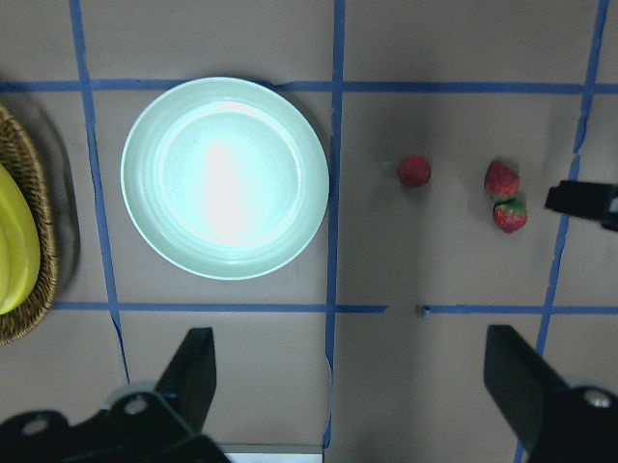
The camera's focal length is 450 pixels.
(1) Quick one: depth of the spot at pixel <351, 316>, in cm? Round it. Don't use digits.
Solution: fifty centimetres
(2) The spot at pixel <120, 19> is how far from the camera, in cm? Round it. Don't use digits.
Solution: forty centimetres
(3) Answer this for the image: the spot at pixel <526, 26> closer to the camera than the spot at pixel <325, 364>?
Solution: yes
